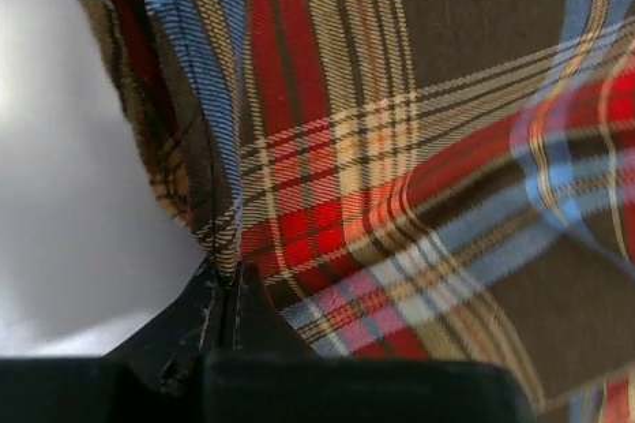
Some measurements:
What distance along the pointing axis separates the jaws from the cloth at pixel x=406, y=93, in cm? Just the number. 4.1
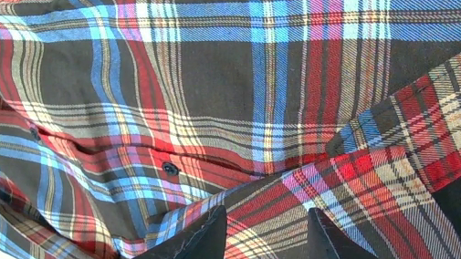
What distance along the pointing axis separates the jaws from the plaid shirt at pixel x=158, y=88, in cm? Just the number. 10.1
